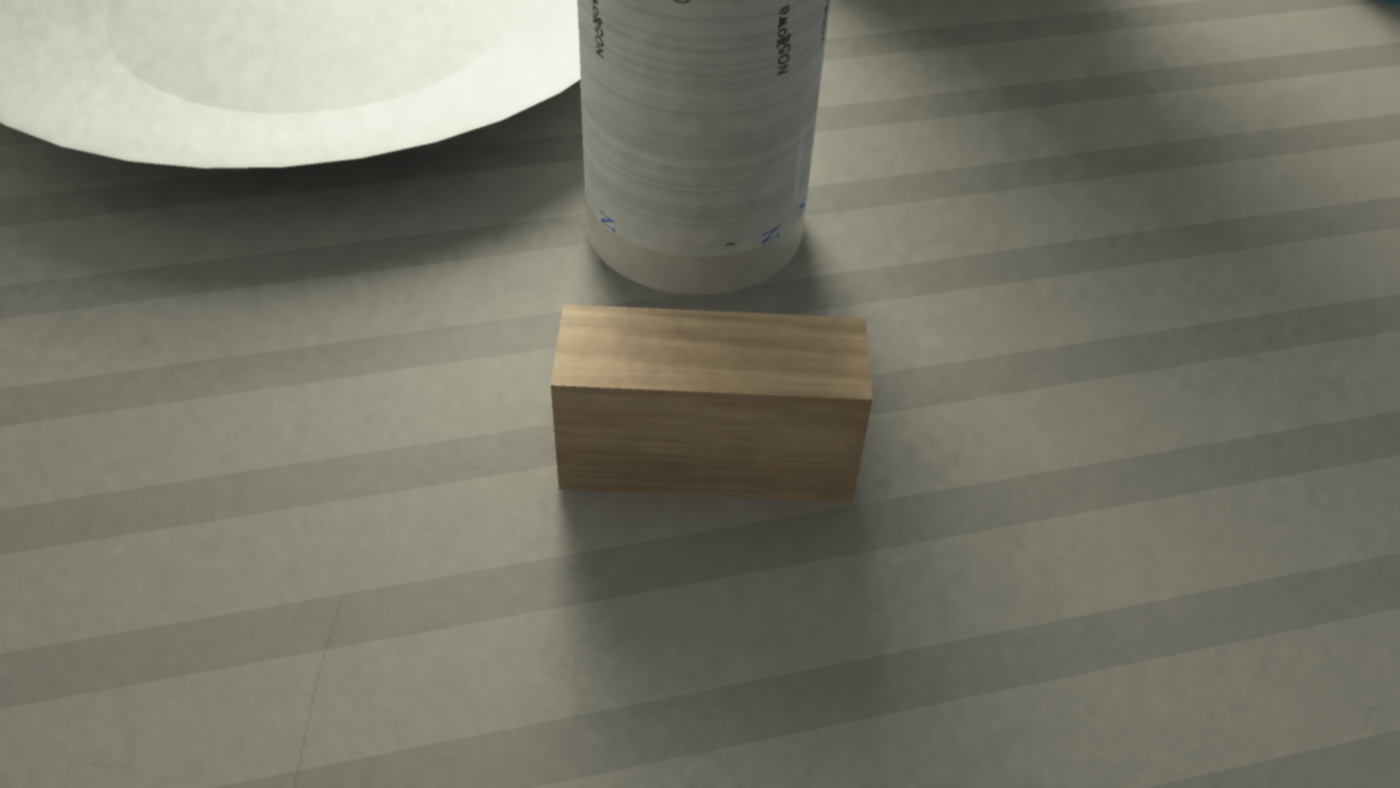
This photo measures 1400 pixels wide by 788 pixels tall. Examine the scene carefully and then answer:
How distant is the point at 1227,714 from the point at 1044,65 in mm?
275

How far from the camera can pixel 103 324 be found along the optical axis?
1.194 ft

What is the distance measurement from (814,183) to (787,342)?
0.126m

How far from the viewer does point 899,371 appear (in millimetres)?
361

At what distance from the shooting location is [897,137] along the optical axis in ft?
1.448

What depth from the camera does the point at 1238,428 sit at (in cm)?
35.0

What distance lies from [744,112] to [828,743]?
0.540 ft

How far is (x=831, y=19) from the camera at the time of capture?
49.6 centimetres

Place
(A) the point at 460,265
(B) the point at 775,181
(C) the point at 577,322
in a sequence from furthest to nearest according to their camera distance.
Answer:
(A) the point at 460,265, (B) the point at 775,181, (C) the point at 577,322

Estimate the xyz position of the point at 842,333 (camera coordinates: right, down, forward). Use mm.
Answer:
(36, -15, 314)

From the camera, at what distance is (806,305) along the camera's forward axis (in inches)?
14.94

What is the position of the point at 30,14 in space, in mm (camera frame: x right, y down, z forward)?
(-245, -139, 458)

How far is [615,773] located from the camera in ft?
0.896

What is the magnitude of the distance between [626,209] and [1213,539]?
0.184m

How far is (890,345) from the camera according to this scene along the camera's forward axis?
369 mm

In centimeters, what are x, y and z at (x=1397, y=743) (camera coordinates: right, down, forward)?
(15.8, 7.9, 28.4)

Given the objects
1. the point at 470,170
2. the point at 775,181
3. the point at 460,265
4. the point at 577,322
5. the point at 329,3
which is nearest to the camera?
the point at 577,322

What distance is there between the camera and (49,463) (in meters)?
0.328

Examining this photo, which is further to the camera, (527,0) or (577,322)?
(527,0)

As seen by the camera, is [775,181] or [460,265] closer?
[775,181]

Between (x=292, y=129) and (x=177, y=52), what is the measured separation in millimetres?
77

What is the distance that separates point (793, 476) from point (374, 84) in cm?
23.0

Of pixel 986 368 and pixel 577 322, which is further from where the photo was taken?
pixel 986 368
